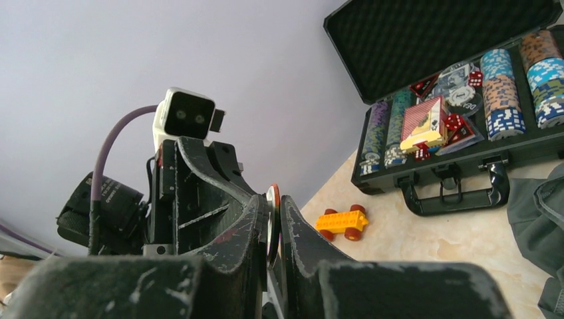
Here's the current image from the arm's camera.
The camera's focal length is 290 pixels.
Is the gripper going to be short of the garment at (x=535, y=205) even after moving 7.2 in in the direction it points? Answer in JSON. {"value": false}
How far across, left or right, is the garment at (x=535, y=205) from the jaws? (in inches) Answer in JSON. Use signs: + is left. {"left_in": -11}
